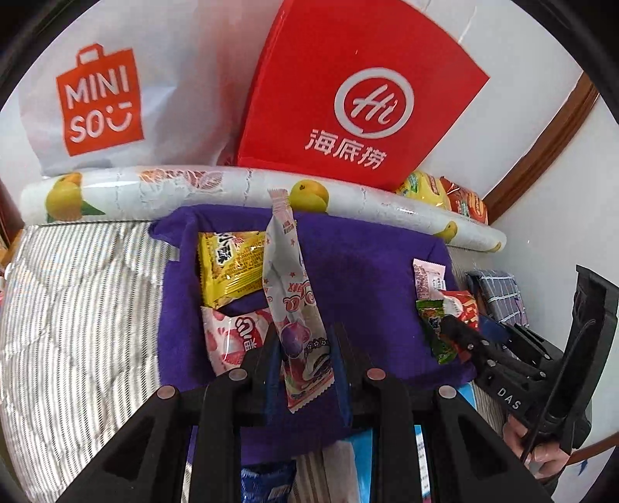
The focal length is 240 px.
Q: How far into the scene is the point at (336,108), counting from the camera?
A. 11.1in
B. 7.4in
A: B
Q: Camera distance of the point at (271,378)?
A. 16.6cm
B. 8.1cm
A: B
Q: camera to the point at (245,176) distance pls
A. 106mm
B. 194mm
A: B
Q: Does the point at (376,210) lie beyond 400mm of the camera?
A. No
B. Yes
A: A
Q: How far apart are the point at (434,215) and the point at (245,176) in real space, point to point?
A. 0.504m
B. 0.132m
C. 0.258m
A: C
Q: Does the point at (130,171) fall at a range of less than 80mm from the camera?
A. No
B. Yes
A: A
